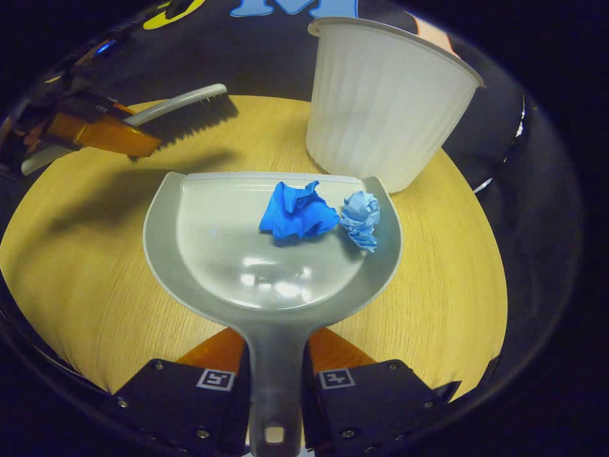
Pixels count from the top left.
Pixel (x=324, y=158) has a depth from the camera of 0.229 m.
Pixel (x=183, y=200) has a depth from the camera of 0.167 m.
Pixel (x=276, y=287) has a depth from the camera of 0.148 m.
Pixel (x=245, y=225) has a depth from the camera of 0.169 m.
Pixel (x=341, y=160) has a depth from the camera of 0.217 m.
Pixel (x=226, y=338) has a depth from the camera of 0.099 m.
